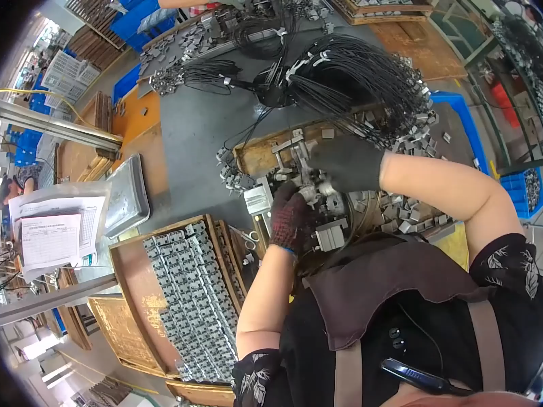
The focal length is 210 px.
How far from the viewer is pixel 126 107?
0.734m

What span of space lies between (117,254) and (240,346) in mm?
527

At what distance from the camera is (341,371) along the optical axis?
0.150 m

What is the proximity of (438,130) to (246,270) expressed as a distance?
0.772 metres

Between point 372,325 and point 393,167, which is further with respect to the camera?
point 393,167

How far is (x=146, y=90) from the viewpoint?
676mm

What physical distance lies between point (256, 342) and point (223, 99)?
65.5 cm

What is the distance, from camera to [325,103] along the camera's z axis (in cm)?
42.4

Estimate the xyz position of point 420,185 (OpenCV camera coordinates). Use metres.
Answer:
(0.211, -0.027, 0.241)

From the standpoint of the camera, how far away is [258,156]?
1.878ft

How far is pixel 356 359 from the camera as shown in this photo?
0.504 ft

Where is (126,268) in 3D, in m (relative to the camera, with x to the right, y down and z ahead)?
(-0.482, 0.207, 0.540)

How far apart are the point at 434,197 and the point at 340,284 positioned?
0.616 ft

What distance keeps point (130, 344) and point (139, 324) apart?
0.453m

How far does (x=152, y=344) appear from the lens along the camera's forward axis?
1.713 ft

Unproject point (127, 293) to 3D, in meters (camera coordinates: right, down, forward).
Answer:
(-0.504, 0.302, 0.539)

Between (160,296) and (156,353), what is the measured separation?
27.5 centimetres

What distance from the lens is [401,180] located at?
249 millimetres

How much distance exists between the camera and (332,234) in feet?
1.528
